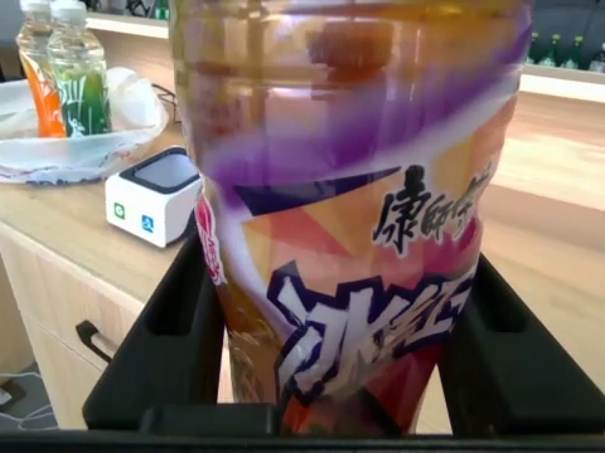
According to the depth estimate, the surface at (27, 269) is forty-seven centimetres from the camera.
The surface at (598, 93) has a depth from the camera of forty-six centimetres.
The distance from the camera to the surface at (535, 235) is fifty-one centimetres.
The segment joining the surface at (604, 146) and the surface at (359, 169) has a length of sixty-two centimetres.
